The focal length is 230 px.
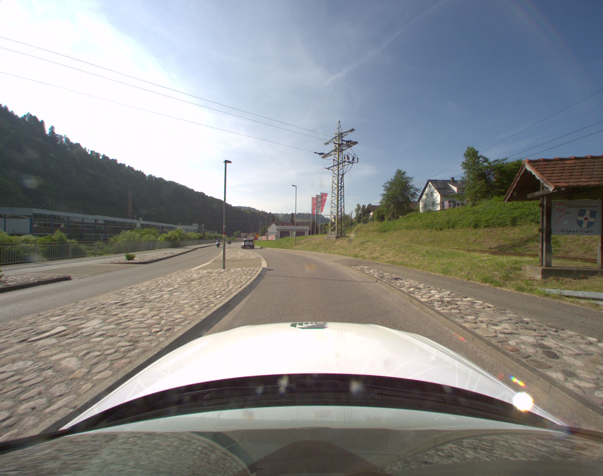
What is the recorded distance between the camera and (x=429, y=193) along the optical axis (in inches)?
2363

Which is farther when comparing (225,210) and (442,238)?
(442,238)

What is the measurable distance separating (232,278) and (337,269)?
15.4 feet

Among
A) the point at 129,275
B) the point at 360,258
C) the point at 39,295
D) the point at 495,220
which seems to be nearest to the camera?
the point at 39,295

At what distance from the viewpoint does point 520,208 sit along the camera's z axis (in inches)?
913

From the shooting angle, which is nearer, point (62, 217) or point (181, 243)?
point (181, 243)

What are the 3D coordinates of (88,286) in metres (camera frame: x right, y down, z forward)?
(-7.12, 1.63, 7.41)

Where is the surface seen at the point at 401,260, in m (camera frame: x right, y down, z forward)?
(4.63, 1.15, 10.90)

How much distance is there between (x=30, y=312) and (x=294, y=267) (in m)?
8.25

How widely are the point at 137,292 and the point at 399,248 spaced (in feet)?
41.9

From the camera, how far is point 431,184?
59273mm

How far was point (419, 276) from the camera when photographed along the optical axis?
7.77 metres

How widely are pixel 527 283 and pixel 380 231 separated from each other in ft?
182

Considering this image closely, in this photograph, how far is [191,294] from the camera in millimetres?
5258

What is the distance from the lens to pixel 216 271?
8843 mm

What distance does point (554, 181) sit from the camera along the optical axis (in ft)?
17.5

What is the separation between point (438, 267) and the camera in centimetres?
893

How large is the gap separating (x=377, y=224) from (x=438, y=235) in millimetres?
38770

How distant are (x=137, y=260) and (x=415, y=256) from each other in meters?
17.5

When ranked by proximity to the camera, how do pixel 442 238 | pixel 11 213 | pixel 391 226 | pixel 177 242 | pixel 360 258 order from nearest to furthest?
pixel 360 258 < pixel 442 238 < pixel 177 242 < pixel 391 226 < pixel 11 213

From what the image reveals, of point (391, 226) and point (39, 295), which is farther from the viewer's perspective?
point (391, 226)

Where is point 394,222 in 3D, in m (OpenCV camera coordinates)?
(21.97, -3.51, 55.70)

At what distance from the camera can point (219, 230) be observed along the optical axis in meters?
10.6
